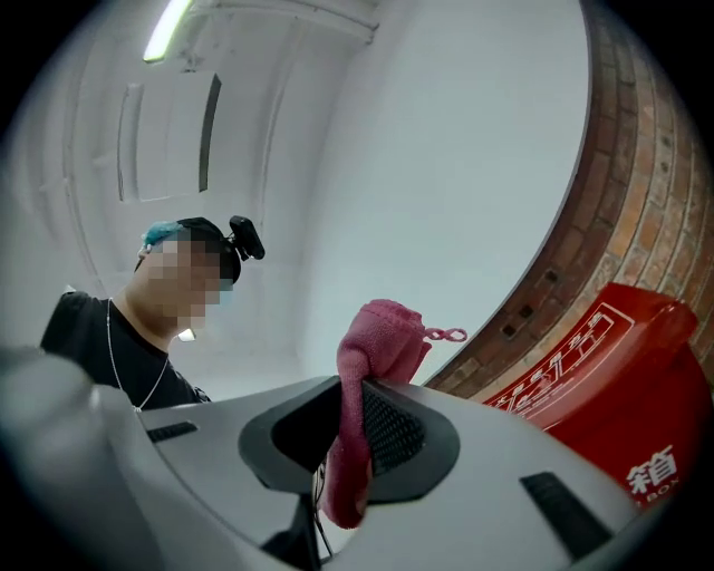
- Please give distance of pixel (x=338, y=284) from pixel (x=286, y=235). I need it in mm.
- 1012 mm
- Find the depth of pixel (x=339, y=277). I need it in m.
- 1.062 m
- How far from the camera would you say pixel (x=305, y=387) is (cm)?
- 8.6 cm
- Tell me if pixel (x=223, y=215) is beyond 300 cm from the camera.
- no
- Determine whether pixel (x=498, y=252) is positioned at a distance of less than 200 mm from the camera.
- no
